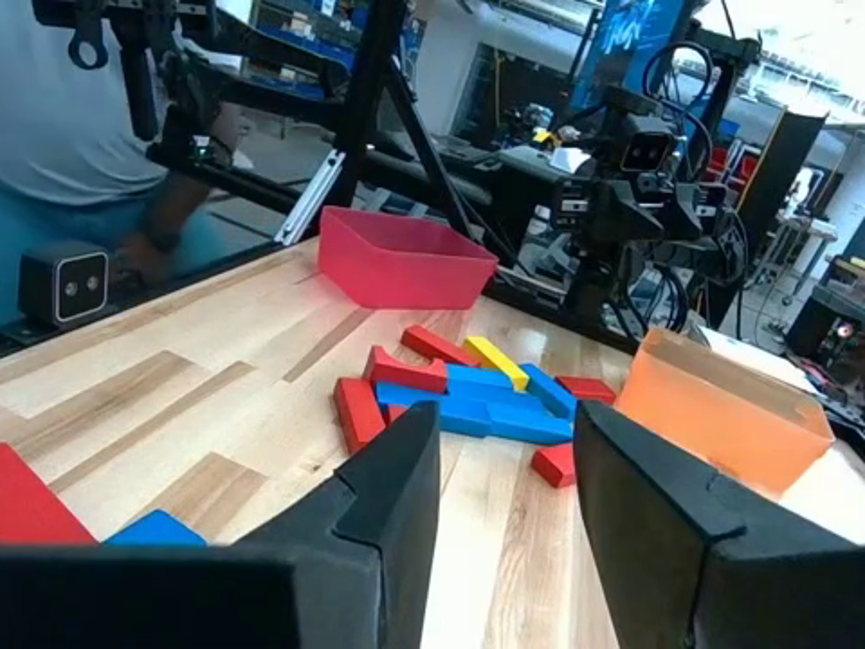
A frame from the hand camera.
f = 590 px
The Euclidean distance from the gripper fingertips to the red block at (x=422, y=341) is 43.1 cm.
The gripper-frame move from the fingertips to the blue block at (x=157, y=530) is 13.6 cm left, 11.1 cm down and 10.4 cm forward.
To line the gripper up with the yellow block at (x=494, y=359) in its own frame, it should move 2.9 cm right and 16.7 cm down.
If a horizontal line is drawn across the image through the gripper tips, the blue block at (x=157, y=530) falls below it.
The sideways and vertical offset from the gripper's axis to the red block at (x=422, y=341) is 3.8 cm left and 14.5 cm down.
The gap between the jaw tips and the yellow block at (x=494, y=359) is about 44.7 cm.
